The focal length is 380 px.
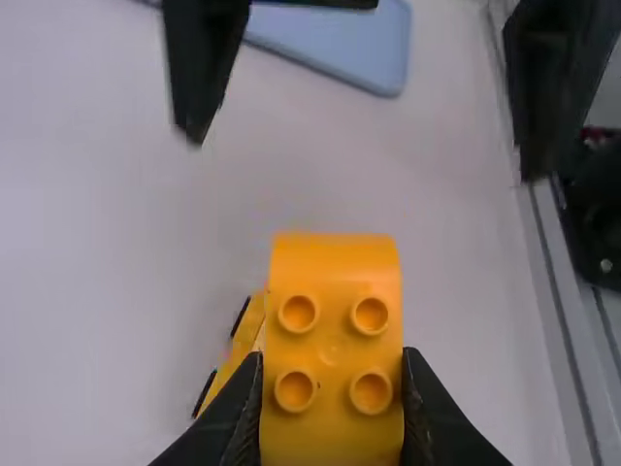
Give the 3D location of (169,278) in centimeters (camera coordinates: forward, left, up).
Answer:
(24.6, 9.7, -2.7)

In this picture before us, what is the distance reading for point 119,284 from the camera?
0.234 m

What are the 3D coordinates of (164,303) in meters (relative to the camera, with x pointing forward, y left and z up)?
(0.236, 0.097, -0.042)

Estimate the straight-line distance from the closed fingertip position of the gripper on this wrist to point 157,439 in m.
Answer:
0.151

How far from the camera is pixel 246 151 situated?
32.8 cm

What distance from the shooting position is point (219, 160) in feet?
1.030

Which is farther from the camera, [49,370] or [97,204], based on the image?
[97,204]

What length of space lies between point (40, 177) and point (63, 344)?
123 millimetres

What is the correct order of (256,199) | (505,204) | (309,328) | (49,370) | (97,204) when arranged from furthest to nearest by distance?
(505,204), (256,199), (97,204), (49,370), (309,328)

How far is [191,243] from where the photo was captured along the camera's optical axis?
0.265 metres

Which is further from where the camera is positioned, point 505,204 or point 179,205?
point 505,204

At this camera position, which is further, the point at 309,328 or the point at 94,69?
the point at 94,69

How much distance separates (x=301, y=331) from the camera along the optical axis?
83 mm

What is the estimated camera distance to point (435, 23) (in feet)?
2.006

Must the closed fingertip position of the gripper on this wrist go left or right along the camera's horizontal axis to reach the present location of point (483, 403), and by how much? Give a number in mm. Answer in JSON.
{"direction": "right", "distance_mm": 115}

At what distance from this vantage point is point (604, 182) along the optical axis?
0.339 meters

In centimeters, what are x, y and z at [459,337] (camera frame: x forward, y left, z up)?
(28.9, -10.8, -7.7)

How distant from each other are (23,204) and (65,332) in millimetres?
95

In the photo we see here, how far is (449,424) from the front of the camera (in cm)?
6.0

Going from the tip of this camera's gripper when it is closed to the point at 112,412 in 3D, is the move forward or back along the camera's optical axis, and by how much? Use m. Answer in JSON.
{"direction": "forward", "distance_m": 0.102}

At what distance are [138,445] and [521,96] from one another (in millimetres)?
231

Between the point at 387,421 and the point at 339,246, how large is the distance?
4.2 centimetres

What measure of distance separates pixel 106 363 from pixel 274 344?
17.0 cm

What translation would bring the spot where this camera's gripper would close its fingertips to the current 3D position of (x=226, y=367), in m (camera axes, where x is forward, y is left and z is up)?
(0.106, 0.050, -0.035)

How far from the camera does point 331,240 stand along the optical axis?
0.325 feet

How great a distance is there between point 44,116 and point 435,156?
0.357 m

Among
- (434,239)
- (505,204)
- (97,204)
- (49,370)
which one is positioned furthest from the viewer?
(505,204)
